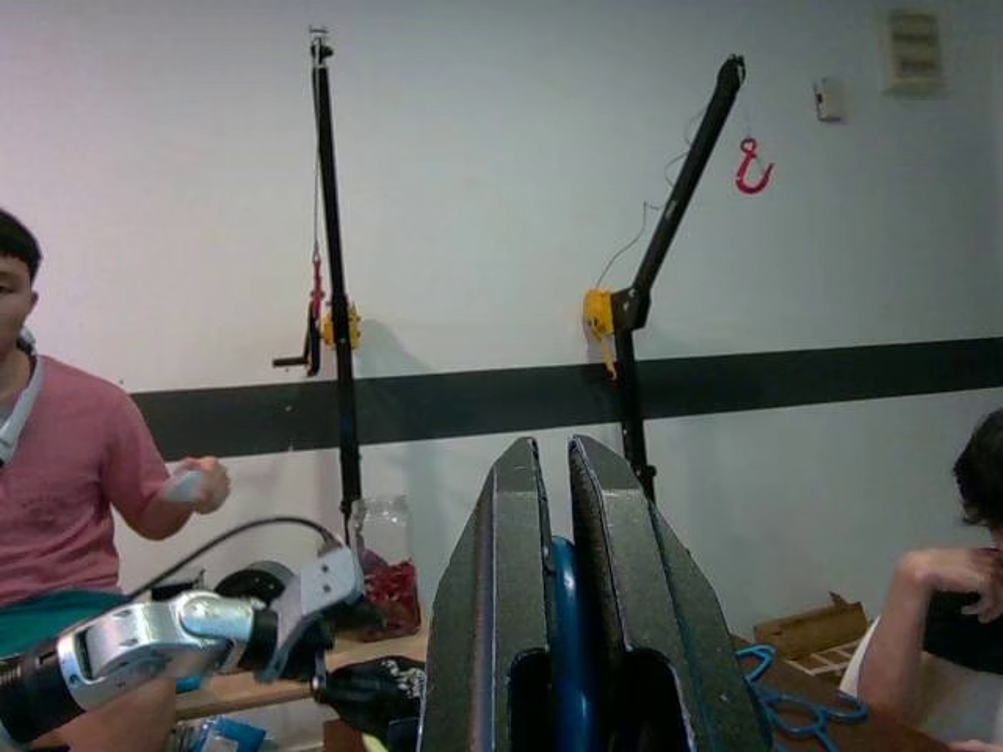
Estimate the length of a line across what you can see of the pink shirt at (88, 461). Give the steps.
Real size ≈ 35.1 cm
Opposite edges: (36, 594), (117, 387)
Size in pixels = √((117 - 36)² + (594 - 387)²) = 222 px
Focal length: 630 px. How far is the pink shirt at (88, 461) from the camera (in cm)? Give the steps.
Distance = focal length · real size / size in pixels = 630 · 35.1 / 222 = 99.6 cm
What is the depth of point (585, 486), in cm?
9.3
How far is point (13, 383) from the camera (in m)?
1.004
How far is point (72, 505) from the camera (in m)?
1.043
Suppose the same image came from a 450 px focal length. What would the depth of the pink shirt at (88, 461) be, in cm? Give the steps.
Distance = focal length · real size / size in pixels = 450 · 35.1 / 222 = 71.1 cm
